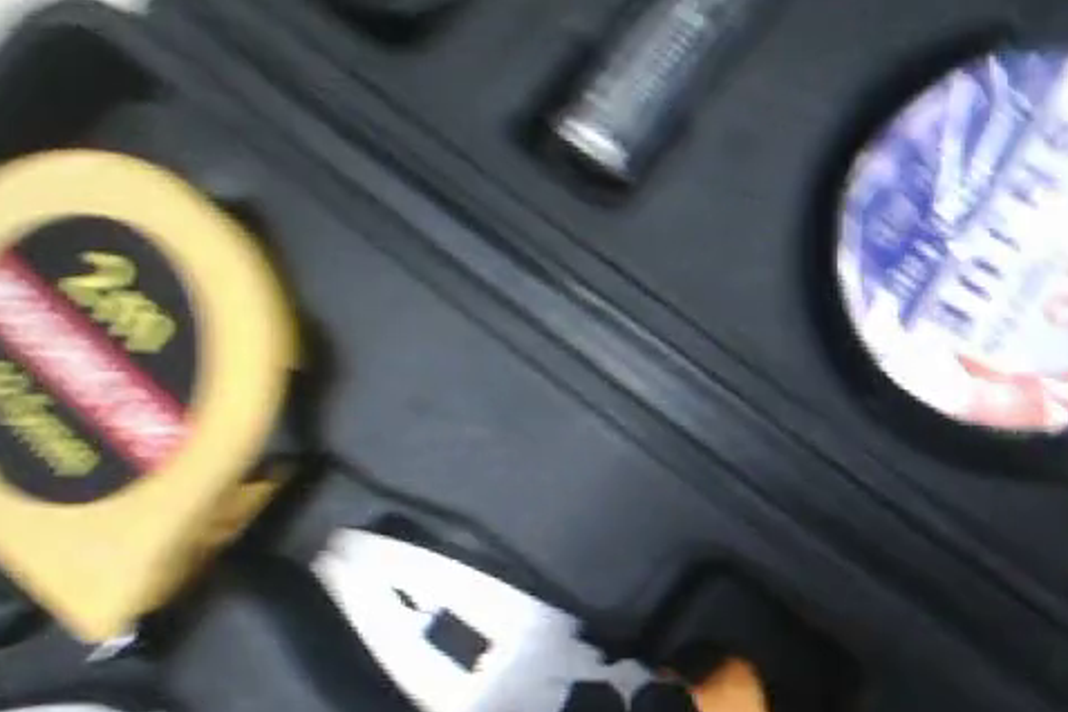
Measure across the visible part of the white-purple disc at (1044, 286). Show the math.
Physical span ~ 5.0 cm
Endpoints: (1044, 52), (1044, 433)
Span in pixels = 433 - 52 = 381 px
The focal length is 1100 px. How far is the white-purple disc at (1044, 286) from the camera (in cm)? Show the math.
Depth = focal length * physical span / span in pixels = 1100 * 5.0 / 381 = 14.4 cm
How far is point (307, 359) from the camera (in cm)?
15.7
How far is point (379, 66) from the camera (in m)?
0.161
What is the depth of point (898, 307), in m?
0.148
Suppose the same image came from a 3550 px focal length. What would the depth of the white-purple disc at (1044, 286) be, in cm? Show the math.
Depth = focal length * physical span / span in pixels = 3550 * 5.0 / 381 = 46.6 cm
